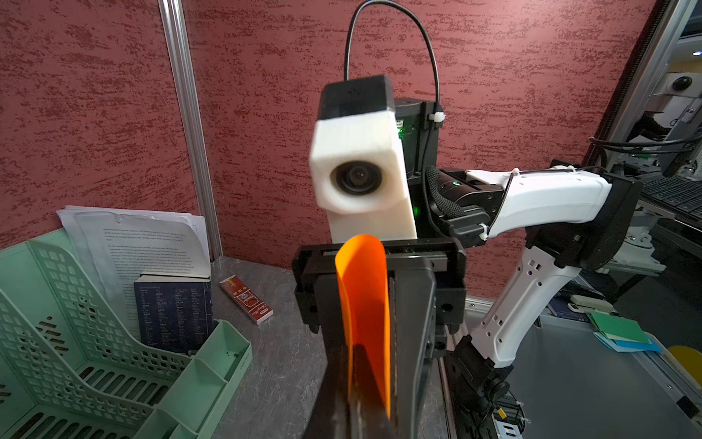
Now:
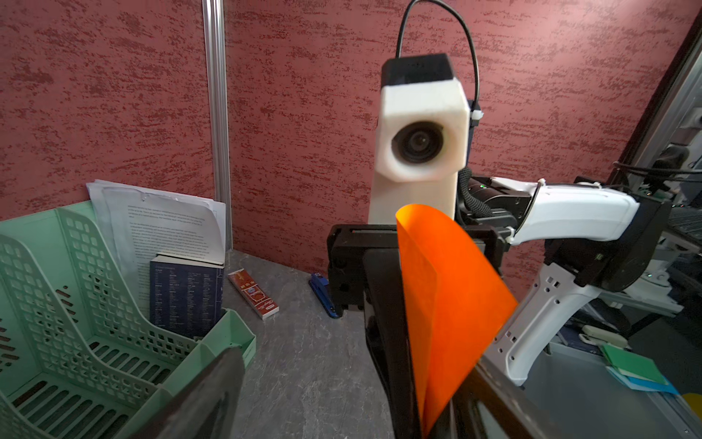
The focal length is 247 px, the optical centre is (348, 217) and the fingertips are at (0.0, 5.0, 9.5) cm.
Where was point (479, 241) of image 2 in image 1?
[441, 255]
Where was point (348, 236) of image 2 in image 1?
[319, 260]
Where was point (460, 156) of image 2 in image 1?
[399, 188]
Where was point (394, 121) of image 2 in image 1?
[324, 163]
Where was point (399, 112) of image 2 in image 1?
[327, 154]
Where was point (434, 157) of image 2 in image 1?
[375, 189]
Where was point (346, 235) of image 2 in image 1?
[317, 259]
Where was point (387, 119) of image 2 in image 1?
[316, 161]
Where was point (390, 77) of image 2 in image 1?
[324, 109]
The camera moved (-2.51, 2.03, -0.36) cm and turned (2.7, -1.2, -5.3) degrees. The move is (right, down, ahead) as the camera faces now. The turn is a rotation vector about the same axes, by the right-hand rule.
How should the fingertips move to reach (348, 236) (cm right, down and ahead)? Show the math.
Match in image 1: (319, 260)
Lens distortion: small
With the camera's turn undone = (319, 260) rotated by (-2.7, 1.2, 5.3) degrees = (320, 269)
Parallax in y = 269 - 236 = 33 px
Pixels from centre = 269 - 217 = 52 px
Depth = (focal length * move down - pixels from centre * move ahead) / parallax = (247 * 2.03 - 52 * (-0.36)) / 33 = (501.41 - (-18.72)) / 33 = 520.13 / 33 = 15.8 cm
Right of the camera = (x - centre x) * depth / focal length = (348 - 348) * 15.8 / 247 = 0.0 cm
Down from the camera = (y - centre y) * depth / focal length = (236 - 217) * 15.8 / 247 = 1.2 cm
Offset = (right, down, depth) - fingertips = (0.0, 1.2, 15.8) - (0.0, 5.0, 9.5) = (0.0, -3.8, 6.3) cm
Is that point where the fingertips would close? no
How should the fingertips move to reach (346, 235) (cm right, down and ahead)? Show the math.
Match in image 1: (317, 259)
Lens distortion: small
With the camera's turn undone = (317, 259) rotated by (-2.7, 1.2, 5.3) degrees = (318, 268)
Parallax in y = 268 - 235 = 33 px
Pixels from centre = 268 - 217 = 51 px
Depth = (focal length * move down - pixels from centre * move ahead) / parallax = (247 * 2.03 - 51 * (-0.36)) / 33 = (501.41 - (-18.36)) / 33 = 519.77 / 33 = 15.8 cm
Right of the camera = (x - centre x) * depth / focal length = (346 - 348) * 15.8 / 247 = -0.1 cm
Down from the camera = (y - centre y) * depth / focal length = (235 - 217) * 15.8 / 247 = 1.2 cm
Offset = (right, down, depth) - fingertips = (-0.1, 1.2, 15.8) - (0.0, 5.0, 9.5) = (-0.1, -3.8, 6.3) cm
Is that point where the fingertips would close? no
